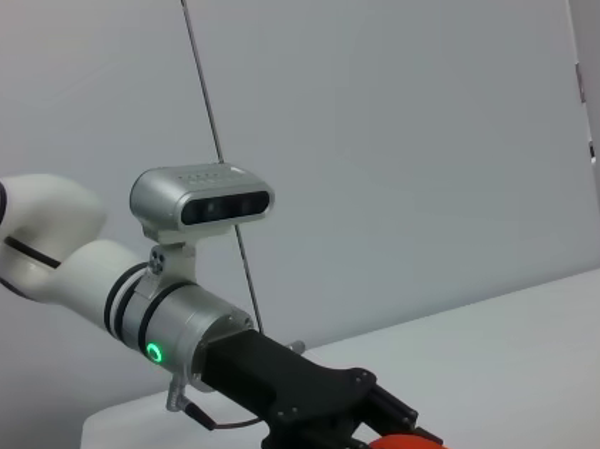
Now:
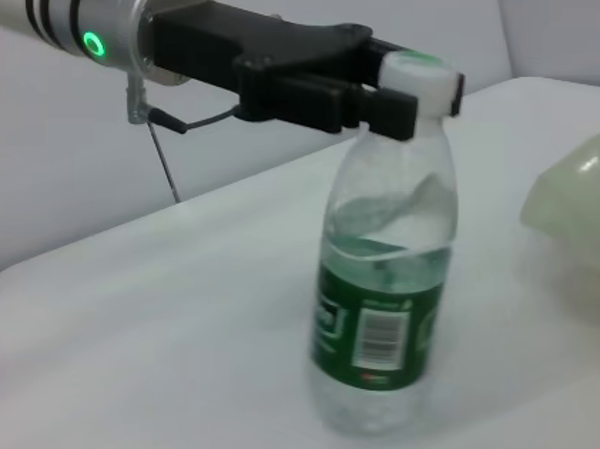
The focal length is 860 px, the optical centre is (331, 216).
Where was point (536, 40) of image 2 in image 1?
out of view
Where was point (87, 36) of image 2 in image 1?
moved
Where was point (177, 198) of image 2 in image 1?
hidden
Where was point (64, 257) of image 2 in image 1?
[156, 400]
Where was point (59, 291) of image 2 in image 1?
[148, 434]
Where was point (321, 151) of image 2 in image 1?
[412, 319]
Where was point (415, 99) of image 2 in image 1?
moved
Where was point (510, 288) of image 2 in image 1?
out of view
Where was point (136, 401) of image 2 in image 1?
out of view
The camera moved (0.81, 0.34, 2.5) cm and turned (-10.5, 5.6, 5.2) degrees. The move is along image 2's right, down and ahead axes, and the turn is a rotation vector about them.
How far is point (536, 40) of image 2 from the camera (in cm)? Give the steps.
In image 1: out of view, so can't triangulate
Depth by eye ≈ 92.6 cm
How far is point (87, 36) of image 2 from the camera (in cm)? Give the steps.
In image 1: it moved, so can't triangulate
Depth by eye ≈ 41.3 cm
